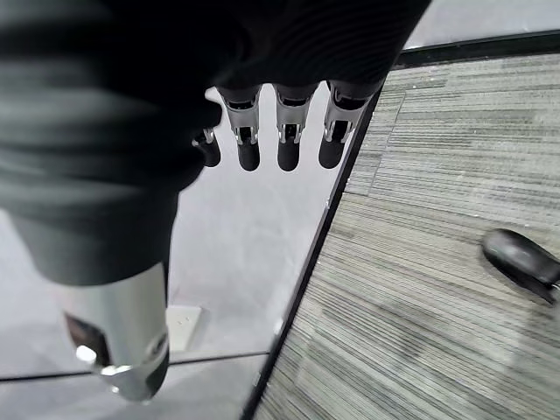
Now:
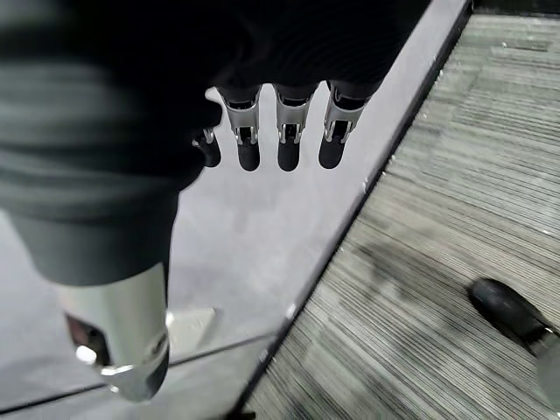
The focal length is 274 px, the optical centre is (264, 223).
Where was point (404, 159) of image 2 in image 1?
[357, 180]
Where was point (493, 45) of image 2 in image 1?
[406, 89]
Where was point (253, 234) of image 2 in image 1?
[231, 236]
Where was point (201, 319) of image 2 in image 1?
[189, 317]
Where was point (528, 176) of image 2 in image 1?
[452, 175]
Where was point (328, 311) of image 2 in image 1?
[313, 322]
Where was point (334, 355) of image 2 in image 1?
[324, 365]
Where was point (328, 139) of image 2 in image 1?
on the gripper
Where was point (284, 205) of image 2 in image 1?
[256, 211]
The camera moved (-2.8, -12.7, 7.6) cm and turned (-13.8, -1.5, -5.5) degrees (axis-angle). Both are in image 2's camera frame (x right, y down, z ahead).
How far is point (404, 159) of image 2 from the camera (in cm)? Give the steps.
In image 1: (357, 180)
Lens distortion: small
Without the rotation = (357, 180) rotated by (13.8, 1.5, 5.5) degrees = (379, 118)
Shift in y = 118 - 159 = -41 px
Pixels from centre = 118 - 223 = -105 px
Depth = (focal length × move down - pixels from centre × move ahead) / shift = (274 × (-12.7) - (-105) × 7.6) / (-41) = (-3479.8 - (-798)) / (-41) = -2681.8 / (-41) = 65.4 cm
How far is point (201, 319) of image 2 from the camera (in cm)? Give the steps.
In image 1: (189, 317)
Lens distortion: small
Without the rotation = (189, 317) rotated by (13.8, 1.5, 5.5) degrees = (195, 241)
Shift in y = 241 - 319 = -78 px
Pixels from centre = 241 - 223 = 18 px
Depth = (focal length × move down - pixels from centre × move ahead) / shift = (274 × (-12.7) - 18 × 7.6) / (-78) = (-3479.8 - 136.8) / (-78) = -3616.6 / (-78) = 46.4 cm
